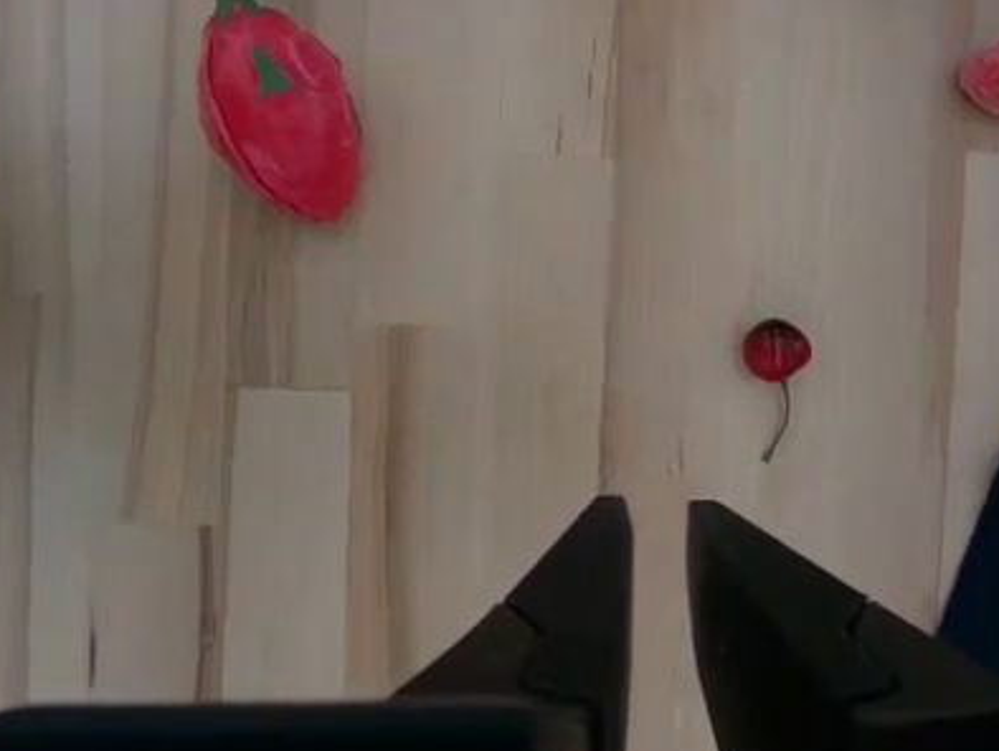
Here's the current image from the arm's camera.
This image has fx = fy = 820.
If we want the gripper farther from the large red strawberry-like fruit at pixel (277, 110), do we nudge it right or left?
right
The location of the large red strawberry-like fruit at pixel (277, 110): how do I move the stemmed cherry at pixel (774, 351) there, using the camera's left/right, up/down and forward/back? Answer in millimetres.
165 left / 73 up / 45 back
